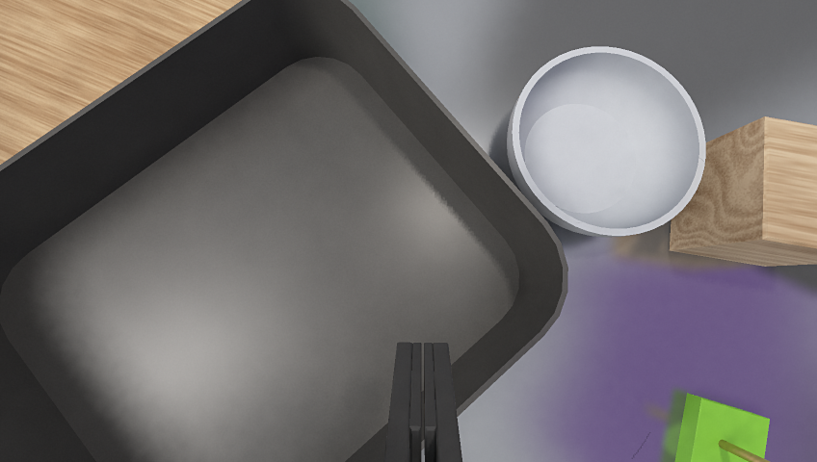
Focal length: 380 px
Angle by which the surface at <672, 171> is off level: 71°
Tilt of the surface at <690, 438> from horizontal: 88°
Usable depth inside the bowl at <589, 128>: 3 centimetres
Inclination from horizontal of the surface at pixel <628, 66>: 86°
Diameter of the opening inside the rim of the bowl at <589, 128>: 9 centimetres
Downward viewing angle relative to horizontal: 82°
